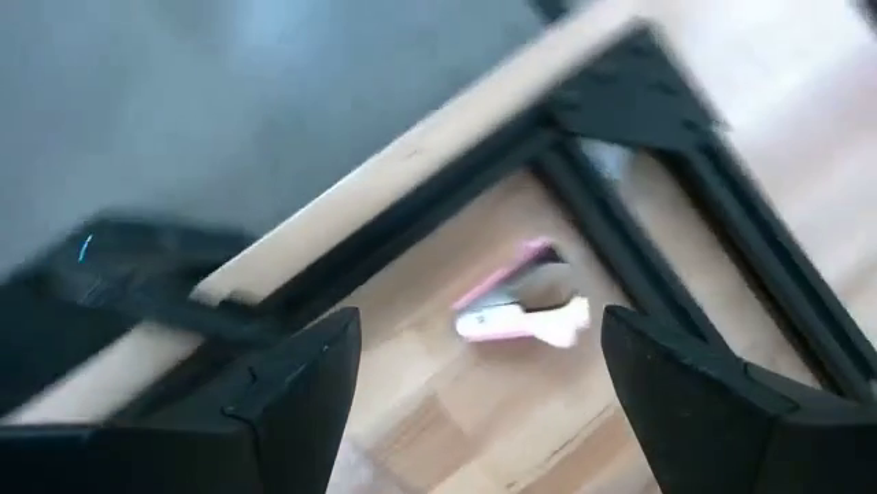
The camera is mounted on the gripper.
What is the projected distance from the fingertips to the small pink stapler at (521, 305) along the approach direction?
83 mm

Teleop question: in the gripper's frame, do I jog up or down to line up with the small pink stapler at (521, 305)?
down

